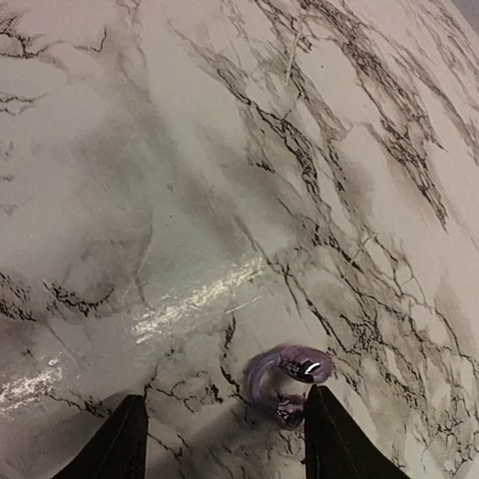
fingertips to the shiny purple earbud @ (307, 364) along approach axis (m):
0.017
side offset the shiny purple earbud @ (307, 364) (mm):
right by 30
